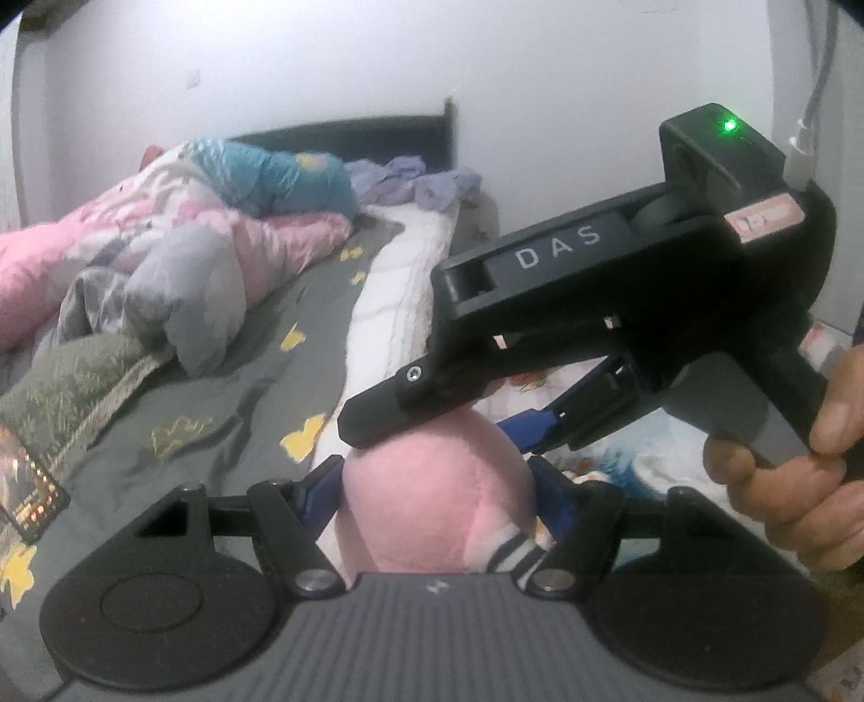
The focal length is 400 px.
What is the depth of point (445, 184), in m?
1.509
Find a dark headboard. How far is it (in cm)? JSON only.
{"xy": [376, 140], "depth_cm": 168.7}
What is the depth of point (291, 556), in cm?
6.6
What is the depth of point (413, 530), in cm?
11.2
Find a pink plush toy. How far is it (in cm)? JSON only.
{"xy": [436, 498], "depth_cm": 11.4}
